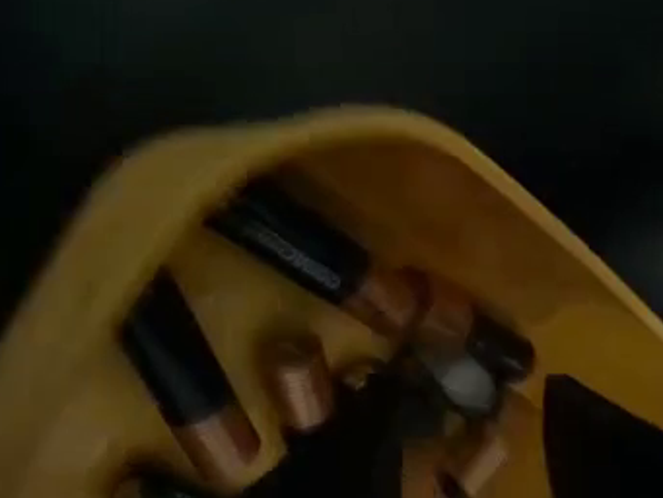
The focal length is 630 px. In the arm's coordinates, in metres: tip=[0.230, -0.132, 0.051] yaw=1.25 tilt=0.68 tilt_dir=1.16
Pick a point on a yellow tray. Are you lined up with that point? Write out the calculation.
Yellow tray: pixel (59, 462)
Where the gripper would land if it went straight down: (338, 325)
Error right in the image ≈ -0.058 m
Error up in the image ≈ -0.012 m
Image right, in the arm's axes = (cos(yaw), sin(yaw)) = (cos(1.25), sin(1.25)) = (0.315, 0.949)
Image up, in the arm's axes = (-sin(yaw), cos(yaw)) = (-0.949, 0.315)
Move = error right · image right + error up · image up = -0.058 · (0.315, 0.949) + (-0.012) · (-0.949, 0.315) = (-0.007, -0.059) m
Goal = tip + move = (0.230, -0.132) + (-0.007, -0.059) = (0.223, -0.191) m
Length of the move = √((-0.007)² + (-0.059)²) = 0.059 m
Lined up (within 0.02 m)? 0.059 ≥ 0.02, so no
